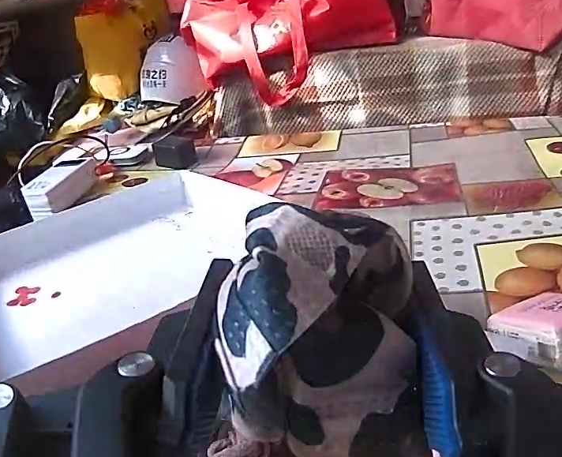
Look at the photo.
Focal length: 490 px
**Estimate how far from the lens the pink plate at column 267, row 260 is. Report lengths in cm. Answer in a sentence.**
There isn't a pink plate in this view.

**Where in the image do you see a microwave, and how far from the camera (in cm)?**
I'd need a view that shows the microwave, and this one doesn't.

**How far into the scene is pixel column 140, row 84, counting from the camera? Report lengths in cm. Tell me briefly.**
110 cm or so.

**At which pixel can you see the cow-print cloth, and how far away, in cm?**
column 314, row 339, 9 cm

